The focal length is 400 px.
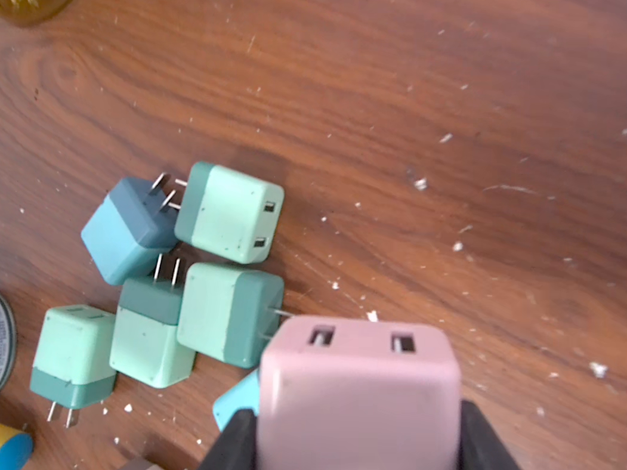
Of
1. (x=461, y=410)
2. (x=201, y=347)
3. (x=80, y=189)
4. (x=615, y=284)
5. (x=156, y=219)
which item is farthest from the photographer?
(x=80, y=189)

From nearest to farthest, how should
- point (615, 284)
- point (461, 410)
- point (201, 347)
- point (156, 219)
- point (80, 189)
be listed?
point (461, 410)
point (615, 284)
point (201, 347)
point (156, 219)
point (80, 189)

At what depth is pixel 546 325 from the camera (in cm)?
17.5

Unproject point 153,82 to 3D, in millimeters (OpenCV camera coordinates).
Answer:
(-109, -99, 276)

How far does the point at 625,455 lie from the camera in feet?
0.531

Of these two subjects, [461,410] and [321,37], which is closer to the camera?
[461,410]

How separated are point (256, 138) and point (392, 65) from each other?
0.290ft

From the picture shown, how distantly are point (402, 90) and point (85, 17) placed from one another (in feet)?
0.846

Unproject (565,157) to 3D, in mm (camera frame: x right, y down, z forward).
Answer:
(116, -34, 176)

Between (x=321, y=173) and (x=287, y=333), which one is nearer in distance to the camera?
(x=287, y=333)

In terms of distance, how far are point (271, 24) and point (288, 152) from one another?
80 millimetres

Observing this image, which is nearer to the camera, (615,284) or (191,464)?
(615,284)

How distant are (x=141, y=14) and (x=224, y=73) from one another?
0.091m

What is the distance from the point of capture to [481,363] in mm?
185

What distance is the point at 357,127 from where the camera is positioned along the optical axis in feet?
0.710

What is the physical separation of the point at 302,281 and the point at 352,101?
97 millimetres

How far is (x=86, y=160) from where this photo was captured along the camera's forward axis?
0.293m

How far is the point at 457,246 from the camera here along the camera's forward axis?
19.2 cm

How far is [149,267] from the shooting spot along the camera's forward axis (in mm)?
246

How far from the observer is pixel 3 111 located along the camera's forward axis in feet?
1.095

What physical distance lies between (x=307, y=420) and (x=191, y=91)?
0.753 ft

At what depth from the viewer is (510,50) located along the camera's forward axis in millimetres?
188

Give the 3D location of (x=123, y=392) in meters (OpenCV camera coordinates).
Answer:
(-0.116, 0.090, 0.264)
